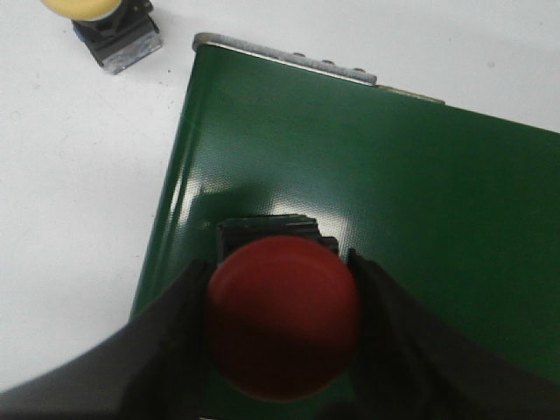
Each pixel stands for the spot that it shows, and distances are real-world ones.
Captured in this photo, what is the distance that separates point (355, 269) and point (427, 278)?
3.12 inches

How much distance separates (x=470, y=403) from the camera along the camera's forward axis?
61 mm

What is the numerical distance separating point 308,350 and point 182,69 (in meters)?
0.195

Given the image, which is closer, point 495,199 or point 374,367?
point 374,367

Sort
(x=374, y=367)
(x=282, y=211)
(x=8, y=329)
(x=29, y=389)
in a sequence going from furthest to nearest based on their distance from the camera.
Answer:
(x=8, y=329) → (x=282, y=211) → (x=374, y=367) → (x=29, y=389)

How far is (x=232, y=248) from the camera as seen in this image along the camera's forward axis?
0.446ft

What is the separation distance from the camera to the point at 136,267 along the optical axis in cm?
24.3

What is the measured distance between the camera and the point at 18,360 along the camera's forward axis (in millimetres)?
235

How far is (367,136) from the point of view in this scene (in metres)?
0.187

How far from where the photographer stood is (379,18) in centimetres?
26.5

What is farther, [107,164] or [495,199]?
[107,164]

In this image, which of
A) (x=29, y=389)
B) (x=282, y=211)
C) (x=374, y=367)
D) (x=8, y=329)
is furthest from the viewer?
(x=8, y=329)

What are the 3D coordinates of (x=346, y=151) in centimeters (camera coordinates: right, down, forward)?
(2.8, -1.7, 18.6)

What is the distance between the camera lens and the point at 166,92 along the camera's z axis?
9.83 inches

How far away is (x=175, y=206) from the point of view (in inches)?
7.09

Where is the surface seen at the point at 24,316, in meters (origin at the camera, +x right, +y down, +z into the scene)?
(-0.140, 0.069, 0.236)

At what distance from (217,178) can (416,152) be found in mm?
88

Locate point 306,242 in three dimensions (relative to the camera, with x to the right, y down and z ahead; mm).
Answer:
(7, 13, 110)

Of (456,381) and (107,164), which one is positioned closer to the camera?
(456,381)

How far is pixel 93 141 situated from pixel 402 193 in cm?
17.1

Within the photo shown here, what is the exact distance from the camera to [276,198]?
18.3 centimetres

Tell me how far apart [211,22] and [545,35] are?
210 mm

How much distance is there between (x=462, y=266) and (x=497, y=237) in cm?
2.0
